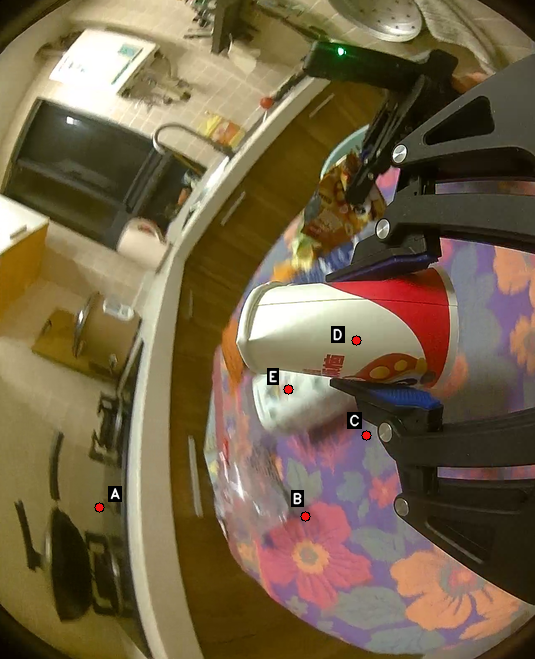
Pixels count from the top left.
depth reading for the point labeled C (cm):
19.9
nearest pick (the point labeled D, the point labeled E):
point labeled D
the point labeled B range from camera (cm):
20.6
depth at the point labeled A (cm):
56.4
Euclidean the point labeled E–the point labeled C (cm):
8.1
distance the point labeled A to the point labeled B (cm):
81.0
